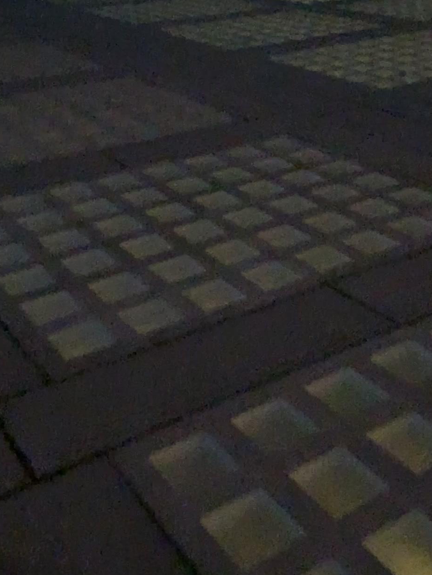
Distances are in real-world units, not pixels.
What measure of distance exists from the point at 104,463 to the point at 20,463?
224mm

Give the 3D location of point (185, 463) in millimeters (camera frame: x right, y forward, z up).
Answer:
(-82, 2022, -469)

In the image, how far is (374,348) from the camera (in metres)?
2.49

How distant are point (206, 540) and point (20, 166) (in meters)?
2.95

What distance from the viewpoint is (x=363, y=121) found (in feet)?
16.0

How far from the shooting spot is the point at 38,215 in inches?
141

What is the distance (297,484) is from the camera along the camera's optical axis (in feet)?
6.35

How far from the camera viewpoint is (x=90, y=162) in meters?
4.25

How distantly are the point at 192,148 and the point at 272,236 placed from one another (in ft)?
4.31

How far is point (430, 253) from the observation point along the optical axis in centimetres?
312

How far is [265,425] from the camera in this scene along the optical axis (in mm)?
2164

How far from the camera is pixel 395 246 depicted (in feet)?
10.5

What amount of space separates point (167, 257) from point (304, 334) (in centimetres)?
82

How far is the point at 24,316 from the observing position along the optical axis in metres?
2.73

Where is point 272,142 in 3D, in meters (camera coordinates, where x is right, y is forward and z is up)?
(0.35, 4.51, 0.89)

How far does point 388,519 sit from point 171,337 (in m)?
1.03

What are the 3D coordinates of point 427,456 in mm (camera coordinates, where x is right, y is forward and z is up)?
(563, 2013, -451)
